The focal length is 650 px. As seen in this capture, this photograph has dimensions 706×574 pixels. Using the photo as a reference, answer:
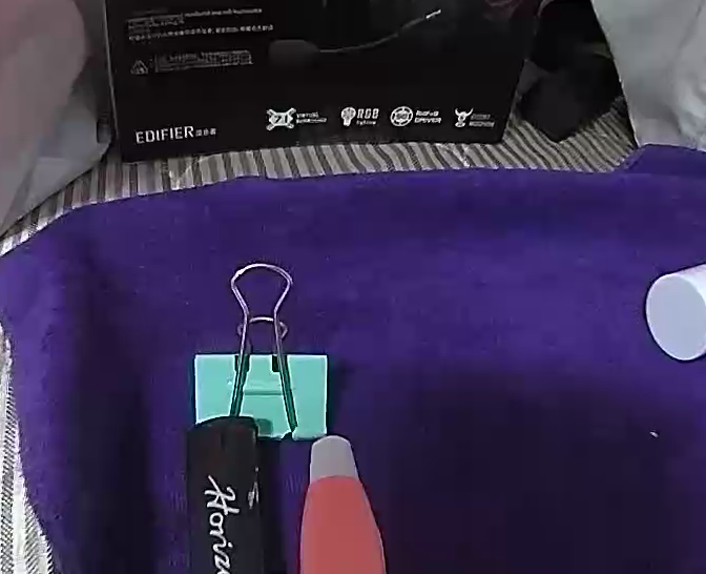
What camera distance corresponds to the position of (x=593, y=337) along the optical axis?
0.249 metres

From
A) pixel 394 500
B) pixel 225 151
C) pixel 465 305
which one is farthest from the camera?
pixel 225 151

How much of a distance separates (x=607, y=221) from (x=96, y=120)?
24.7 cm

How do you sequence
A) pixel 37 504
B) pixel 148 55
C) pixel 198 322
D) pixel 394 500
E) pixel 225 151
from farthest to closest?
1. pixel 225 151
2. pixel 148 55
3. pixel 198 322
4. pixel 394 500
5. pixel 37 504

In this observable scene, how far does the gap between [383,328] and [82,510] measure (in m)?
0.128

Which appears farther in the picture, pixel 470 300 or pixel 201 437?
pixel 470 300

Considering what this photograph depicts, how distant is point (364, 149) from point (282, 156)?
4.4 cm

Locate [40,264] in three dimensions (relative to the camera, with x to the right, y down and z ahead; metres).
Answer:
(-0.106, -0.012, 0.203)

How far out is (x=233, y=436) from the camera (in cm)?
18.0

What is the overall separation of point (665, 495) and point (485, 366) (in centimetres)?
8.1

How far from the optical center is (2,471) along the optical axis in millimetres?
186

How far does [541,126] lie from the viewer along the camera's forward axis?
0.388 m

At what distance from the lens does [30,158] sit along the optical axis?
0.258 m

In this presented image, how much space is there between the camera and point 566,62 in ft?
1.293

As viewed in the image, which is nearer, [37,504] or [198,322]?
[37,504]

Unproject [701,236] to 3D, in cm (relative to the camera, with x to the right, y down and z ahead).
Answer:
(17.5, -3.4, 29.4)

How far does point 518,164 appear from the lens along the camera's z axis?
0.355 metres

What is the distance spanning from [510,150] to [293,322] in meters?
0.195

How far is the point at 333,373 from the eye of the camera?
0.221 metres

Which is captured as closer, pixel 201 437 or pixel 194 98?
pixel 201 437

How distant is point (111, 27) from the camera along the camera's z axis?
259 mm

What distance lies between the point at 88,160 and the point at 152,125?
0.035 meters

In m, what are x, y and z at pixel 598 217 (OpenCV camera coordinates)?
(0.111, -0.036, 0.282)
